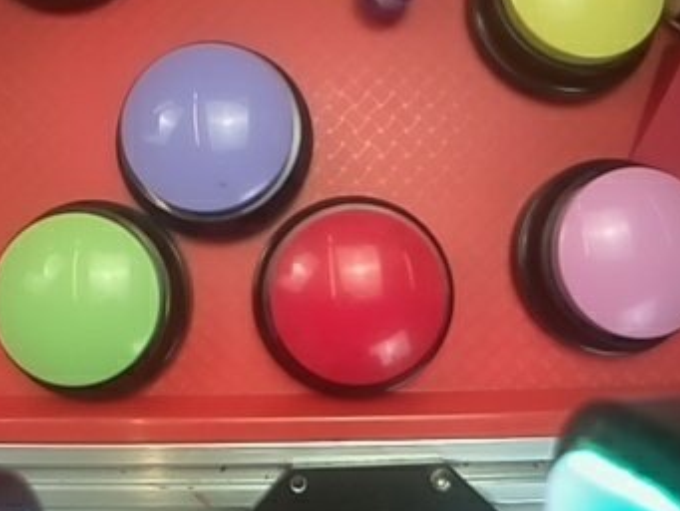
How far is the point at (673,74) from me, looking through this camera, in centimetres?
=> 29.3 centimetres.
Can you tell how far the point at (304,288) is from the camera, in centimetres?
=> 26.1 centimetres.
Range to the point at (523,414), in centimetres?
=> 28.3 centimetres.
Please tell me the depth of the point at (399,500) as seen from the camera. (in centimetres)
=> 26.5 centimetres.
Checking: how far is the point at (304,288) from the point at (465,150), in centimetres?
=> 10.2 centimetres.
The point at (138,280) or the point at (465,150): which one is nearer the camera?
=> The point at (138,280).
Could you estimate how far the point at (409,454) is from the camera, in centimetres?
=> 28.1 centimetres.
I'm wondering how far the point at (399,500) is from the point at (523,414). (in centimetres)
=> 6.5 centimetres.
